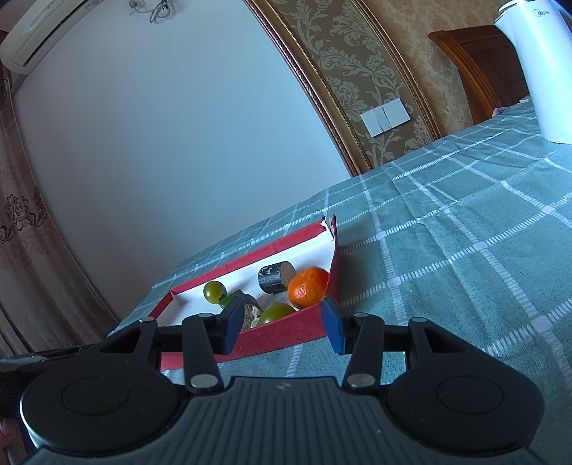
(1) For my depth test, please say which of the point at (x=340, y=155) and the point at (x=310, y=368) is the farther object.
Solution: The point at (x=340, y=155) is the farther one.
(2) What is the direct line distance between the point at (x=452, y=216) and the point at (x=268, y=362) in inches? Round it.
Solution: ~10 in
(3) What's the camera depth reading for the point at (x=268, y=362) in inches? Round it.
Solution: Depth: 8 in.
